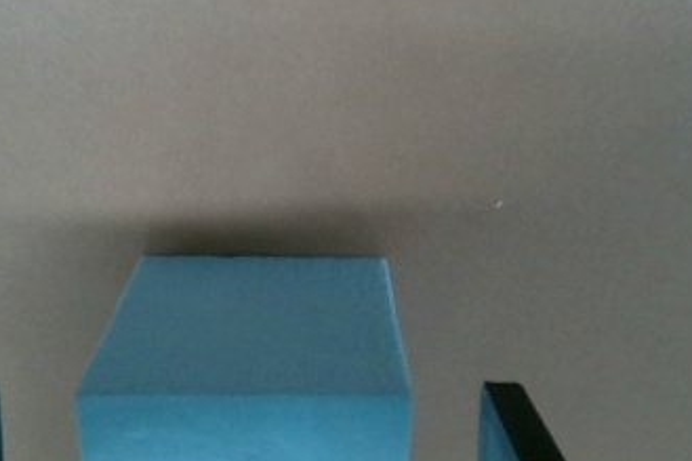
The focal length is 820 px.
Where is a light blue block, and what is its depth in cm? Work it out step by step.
Location: (245, 396)
Edges: (80, 436), (409, 436)
Size in the image = 409 − 80 = 329 px
Physical size ≈ 5.8 cm
Distance = focal length × physical size / size in the image = 820 × 5.8 / 329 = 14.5 cm
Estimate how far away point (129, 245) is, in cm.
19.7
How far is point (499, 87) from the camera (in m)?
0.186
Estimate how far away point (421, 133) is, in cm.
18.9
